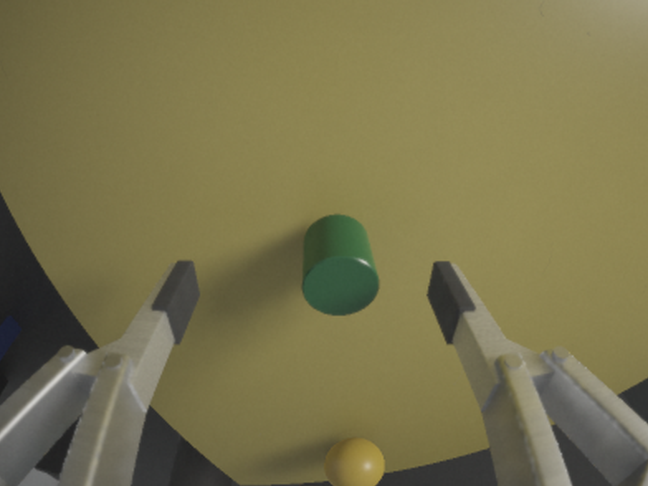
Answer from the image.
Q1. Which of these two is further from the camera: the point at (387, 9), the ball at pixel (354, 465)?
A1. the ball at pixel (354, 465)

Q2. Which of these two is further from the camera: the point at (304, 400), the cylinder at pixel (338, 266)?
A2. the point at (304, 400)

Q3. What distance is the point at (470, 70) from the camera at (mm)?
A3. 107 mm

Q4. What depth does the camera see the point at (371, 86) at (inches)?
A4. 4.4 in

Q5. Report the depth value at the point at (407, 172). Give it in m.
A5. 0.128 m

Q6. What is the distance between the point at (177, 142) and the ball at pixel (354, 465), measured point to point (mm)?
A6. 214 mm

